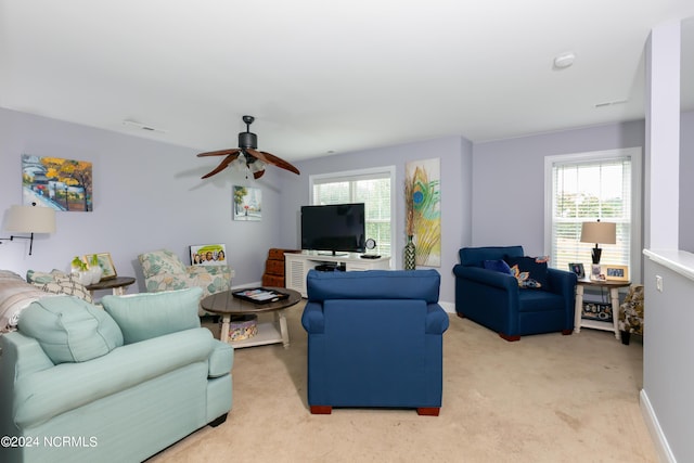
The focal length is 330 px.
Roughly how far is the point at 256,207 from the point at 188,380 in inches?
170

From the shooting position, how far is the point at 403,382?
2.03 meters

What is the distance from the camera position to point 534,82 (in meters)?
2.79

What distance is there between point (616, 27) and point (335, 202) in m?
4.12

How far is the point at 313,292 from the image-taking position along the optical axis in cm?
205

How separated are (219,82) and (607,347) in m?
4.25

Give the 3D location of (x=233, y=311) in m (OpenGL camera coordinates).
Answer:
(-0.97, -0.68, -2.86)

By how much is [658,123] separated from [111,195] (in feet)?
17.1

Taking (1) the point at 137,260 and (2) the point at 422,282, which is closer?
(2) the point at 422,282

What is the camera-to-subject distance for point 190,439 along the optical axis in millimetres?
1860

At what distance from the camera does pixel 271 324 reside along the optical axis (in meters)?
3.64

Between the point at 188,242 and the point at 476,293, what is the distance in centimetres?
404

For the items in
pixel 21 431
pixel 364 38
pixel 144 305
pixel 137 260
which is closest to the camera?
pixel 21 431

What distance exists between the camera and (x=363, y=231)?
190 inches

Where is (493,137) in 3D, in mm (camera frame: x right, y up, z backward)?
(1962, 1260, -4473)

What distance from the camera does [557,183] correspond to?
4.24 m

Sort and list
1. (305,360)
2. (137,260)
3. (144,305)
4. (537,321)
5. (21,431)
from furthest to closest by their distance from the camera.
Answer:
(137,260), (537,321), (305,360), (144,305), (21,431)

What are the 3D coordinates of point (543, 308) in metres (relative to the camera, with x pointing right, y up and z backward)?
(2.04, -0.80, -3.47)

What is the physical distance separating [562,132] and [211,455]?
15.7 feet

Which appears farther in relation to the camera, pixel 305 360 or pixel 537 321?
pixel 537 321

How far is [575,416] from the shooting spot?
6.80 ft

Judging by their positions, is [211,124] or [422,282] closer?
[422,282]

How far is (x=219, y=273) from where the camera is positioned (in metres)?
4.19
